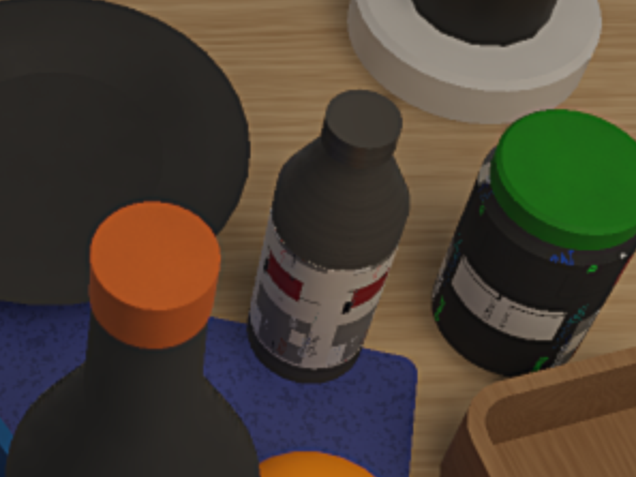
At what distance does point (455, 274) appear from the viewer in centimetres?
63.3

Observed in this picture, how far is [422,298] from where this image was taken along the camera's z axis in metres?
0.681

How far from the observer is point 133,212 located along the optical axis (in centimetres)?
31.3

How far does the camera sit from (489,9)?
717mm

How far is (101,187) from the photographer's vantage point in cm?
68.3

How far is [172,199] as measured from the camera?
26.77 inches
